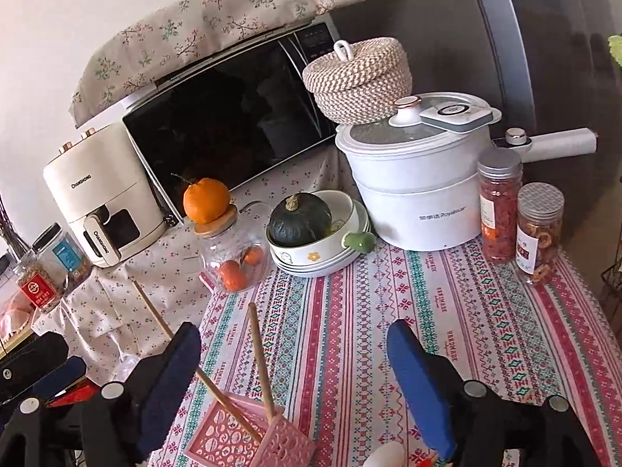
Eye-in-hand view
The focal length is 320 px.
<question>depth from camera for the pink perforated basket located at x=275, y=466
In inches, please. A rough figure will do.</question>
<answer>9 inches</answer>
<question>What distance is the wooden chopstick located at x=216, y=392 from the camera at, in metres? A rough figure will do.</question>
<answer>0.26 metres</answer>
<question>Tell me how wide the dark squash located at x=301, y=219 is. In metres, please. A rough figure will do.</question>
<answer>0.10 metres</answer>
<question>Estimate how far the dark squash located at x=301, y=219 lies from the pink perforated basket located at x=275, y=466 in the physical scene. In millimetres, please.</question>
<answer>337 millimetres</answer>
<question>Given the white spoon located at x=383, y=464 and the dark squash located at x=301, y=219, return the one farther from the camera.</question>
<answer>The dark squash</answer>
